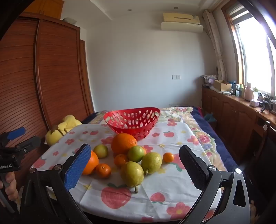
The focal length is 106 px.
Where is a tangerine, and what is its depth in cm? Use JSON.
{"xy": [168, 157], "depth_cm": 29.5}
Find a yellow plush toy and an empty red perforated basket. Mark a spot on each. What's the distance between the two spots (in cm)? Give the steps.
Yellow plush toy: at (64, 129), depth ≈ 73.9 cm
Empty red perforated basket: at (132, 122), depth ≈ 56.6 cm
Gap in the image plane ≈ 58.6 cm
Depth gap = 73.9 - 56.6 = 17.3 cm
Total distance = √(gap in the image plane² + depth gap²) = √(58.6² + 17.3²) = 61.1 cm
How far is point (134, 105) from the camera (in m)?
2.375
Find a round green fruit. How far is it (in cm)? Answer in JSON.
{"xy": [136, 153], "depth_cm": 29.0}
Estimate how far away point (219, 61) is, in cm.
133.9
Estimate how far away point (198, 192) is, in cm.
17.4
